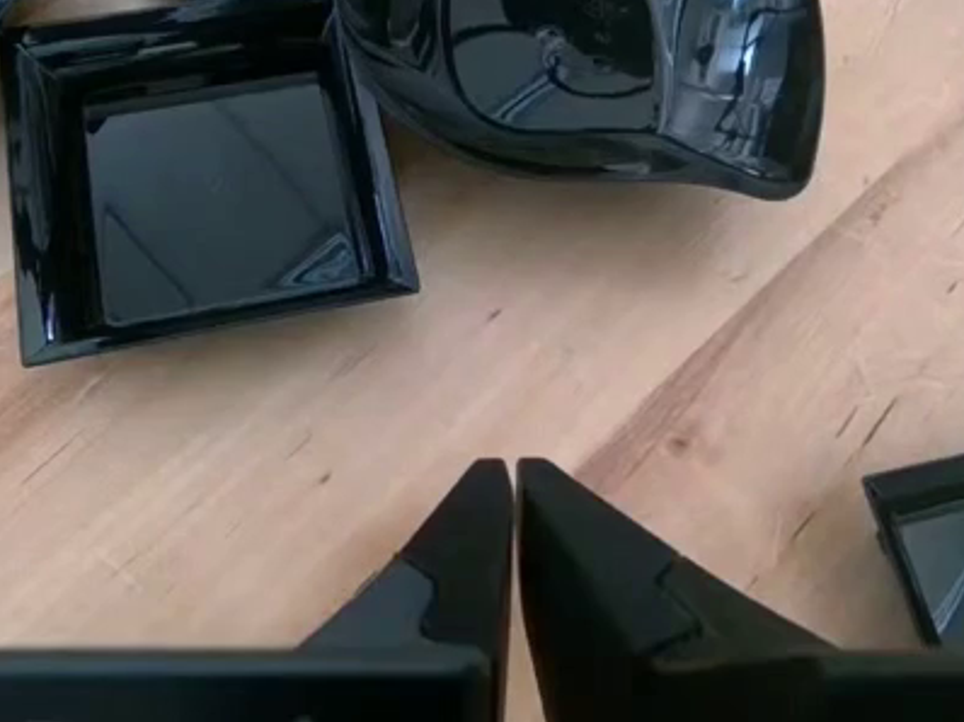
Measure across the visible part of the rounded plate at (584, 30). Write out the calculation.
Real size ≈ 7.8 cm
Edges: (362, 60), (822, 60)
Size in the image = 822 - 362 = 460 px
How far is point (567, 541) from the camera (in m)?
0.08
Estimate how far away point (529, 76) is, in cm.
15.4
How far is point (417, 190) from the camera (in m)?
0.15
